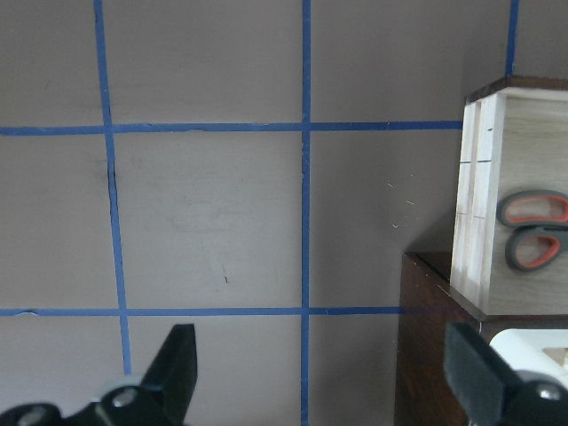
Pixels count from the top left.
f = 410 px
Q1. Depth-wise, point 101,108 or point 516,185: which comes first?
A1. Point 516,185.

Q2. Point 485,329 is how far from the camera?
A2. 34.4 centimetres.

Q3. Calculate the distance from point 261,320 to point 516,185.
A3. 34.0 centimetres.

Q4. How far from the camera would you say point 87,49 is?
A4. 49.5 centimetres.

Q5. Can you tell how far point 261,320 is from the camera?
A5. 53.8 centimetres.

